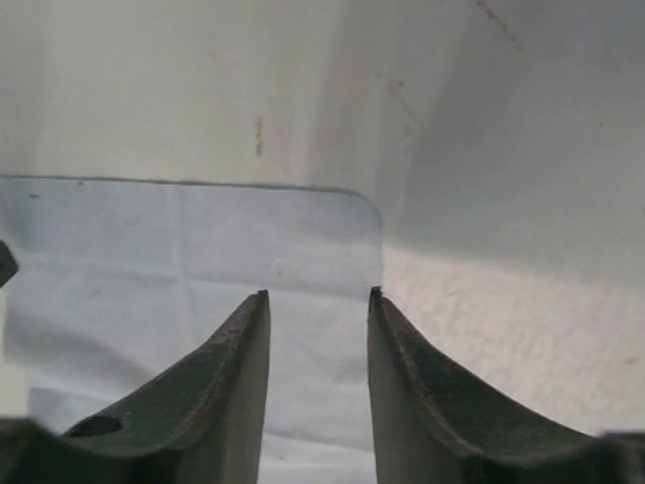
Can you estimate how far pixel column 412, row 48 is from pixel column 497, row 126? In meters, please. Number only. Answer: 0.028
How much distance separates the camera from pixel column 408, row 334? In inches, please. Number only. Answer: 4.5
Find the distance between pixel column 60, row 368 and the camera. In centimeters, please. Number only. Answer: 22.1
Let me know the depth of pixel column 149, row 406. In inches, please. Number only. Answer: 3.2
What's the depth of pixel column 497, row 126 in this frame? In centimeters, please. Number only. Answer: 14.7
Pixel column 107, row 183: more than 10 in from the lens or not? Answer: Nope.
